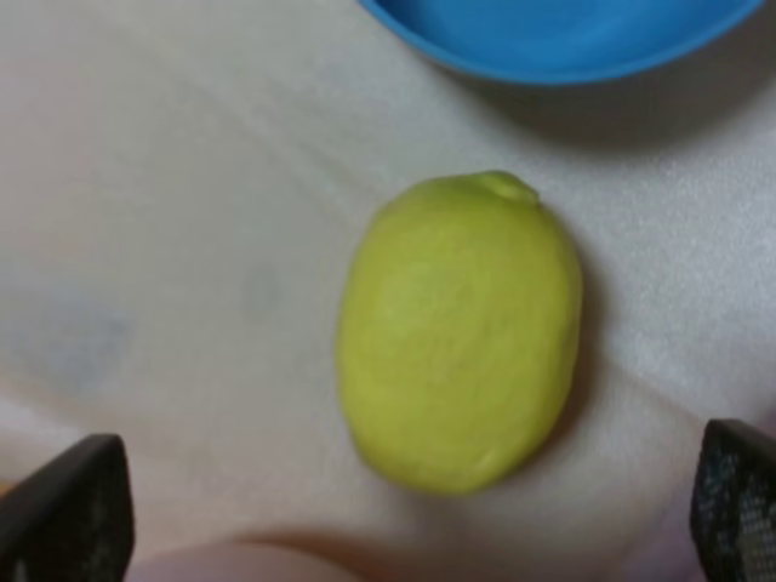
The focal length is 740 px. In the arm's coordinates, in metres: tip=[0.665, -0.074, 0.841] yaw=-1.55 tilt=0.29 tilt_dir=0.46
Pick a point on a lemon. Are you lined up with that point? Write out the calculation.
Lemon: pixel (458, 330)
Going straight down, the gripper lands at: (418, 407)
Error right in the image ~ 0.008 m
Error up in the image ~ 0.017 m
Image right, in the arm's axes = (cos(yaw), sin(yaw)) = (cos(-1.55), sin(-1.55)) = (0.021, -1.000)
Image up, in the arm's axes = (-sin(yaw), cos(yaw)) = (1.000, 0.021)
Move = error right * image right + error up * image up = 0.008 * (0.021, -1.000) + 0.017 * (1.000, 0.021) = (0.017, -0.008) m
Target = tip + move = (0.665, -0.074) + (0.017, -0.008) = (0.682, -0.082) m
Length of the move = sqrt(0.017**2 + (-0.008)**2) = 0.019 m
Lined up (within 0.02 m)? 0.019 < 0.02, so yes
